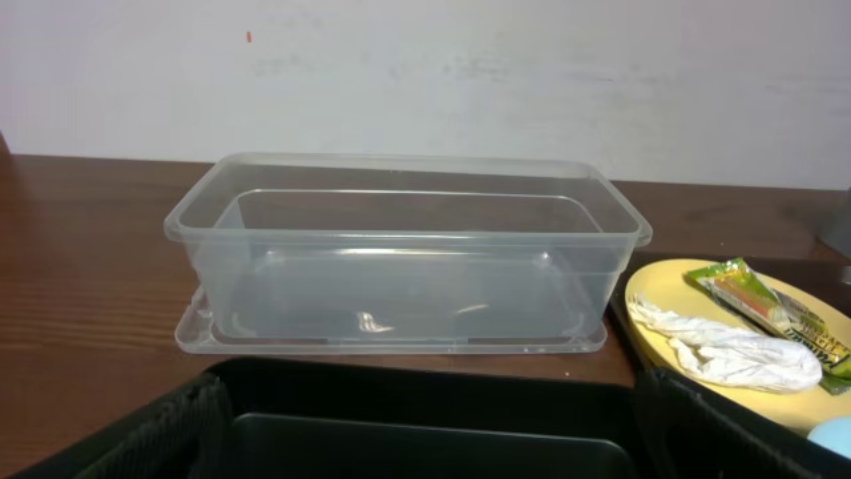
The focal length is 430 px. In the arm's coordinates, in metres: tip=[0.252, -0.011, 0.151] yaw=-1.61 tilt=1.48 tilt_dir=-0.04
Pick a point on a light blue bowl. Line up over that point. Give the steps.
Light blue bowl: at (831, 433)
Where the gripper would land: below the image
Gap right in the image ≈ 0.223 m
Gap up in the image ≈ 0.078 m
Image right, in the arm's axes = (cos(yaw), sin(yaw)) = (cos(-1.61), sin(-1.61)) = (-0.039, -0.999)
Image up, in the arm's axes = (-sin(yaw), cos(yaw)) = (0.999, -0.039)
Move = gap right × image right + gap up × image up = 0.223 × (-0.039, -0.999) + 0.078 × (0.999, -0.039) = (0.069, -0.226) m
Goal = tip + move = (0.252, -0.011) + (0.069, -0.226) = (0.321, -0.237) m
Length of the move = √(0.069² + (-0.226)²) = 0.236 m
Lined up to begin with (within 0.02 m)? 0.236 ≥ 0.02, so no
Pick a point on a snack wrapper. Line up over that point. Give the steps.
Snack wrapper: at (775, 312)
Where the gripper would land: below the image
Gap right in the image ≈ 0.304 m
Gap up in the image ≈ 0.213 m
Image right, in the arm's axes = (cos(yaw), sin(yaw)) = (cos(-1.61), sin(-1.61)) = (-0.039, -0.999)
Image up, in the arm's axes = (-sin(yaw), cos(yaw)) = (0.999, -0.039)
Move = gap right × image right + gap up × image up = 0.304 × (-0.039, -0.999) + 0.213 × (0.999, -0.039) = (0.201, -0.312) m
Goal = tip + move = (0.252, -0.011) + (0.201, -0.312) = (0.453, -0.323) m
Length of the move = √(0.201² + (-0.312)²) = 0.371 m
Lined up to begin with (within 0.02 m)? 0.371 ≥ 0.02, so no
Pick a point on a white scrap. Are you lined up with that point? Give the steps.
White scrap: at (742, 359)
Where the gripper would land: below the image
Gap right in the image ≈ 0.231 m
Gap up in the image ≈ 0.150 m
Image right, in the arm's axes = (cos(yaw), sin(yaw)) = (cos(-1.61), sin(-1.61)) = (-0.039, -0.999)
Image up, in the arm's axes = (-sin(yaw), cos(yaw)) = (0.999, -0.039)
Move = gap right × image right + gap up × image up = 0.231 × (-0.039, -0.999) + 0.150 × (0.999, -0.039) = (0.141, -0.237) m
Goal = tip + move = (0.252, -0.011) + (0.141, -0.237) = (0.393, -0.248) m
Length of the move = √(0.141² + (-0.237)²) = 0.276 m
Lined up (within 0.02 m)? 0.276 ≥ 0.02, so no
